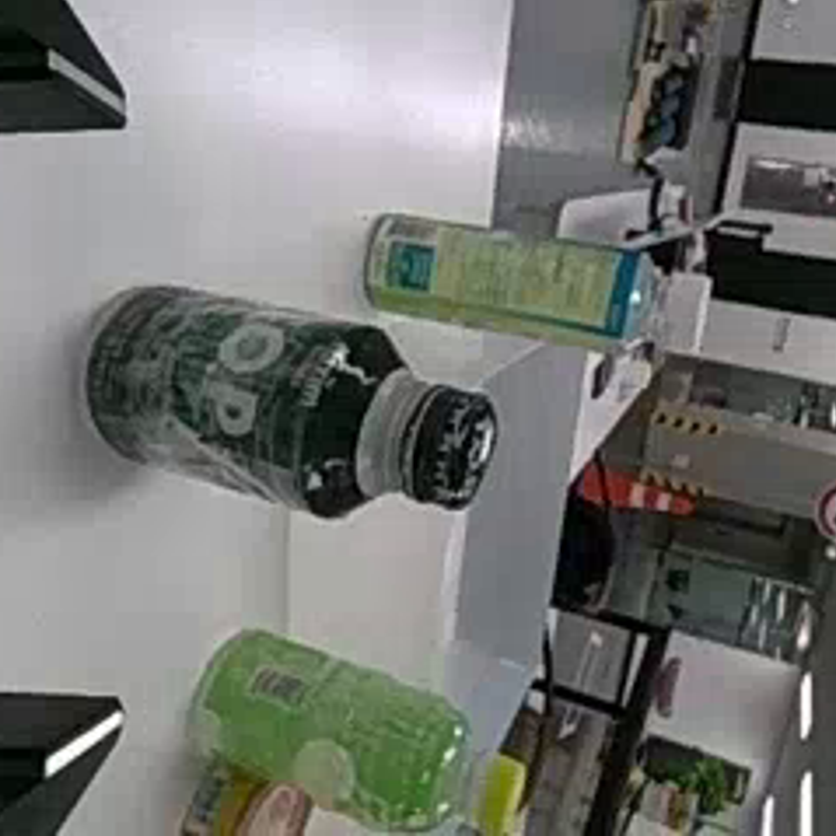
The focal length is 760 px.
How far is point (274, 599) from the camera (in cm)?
39.5
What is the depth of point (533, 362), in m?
0.603
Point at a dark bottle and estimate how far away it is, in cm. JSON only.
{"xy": [260, 397], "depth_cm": 22.4}
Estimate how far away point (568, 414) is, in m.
0.601
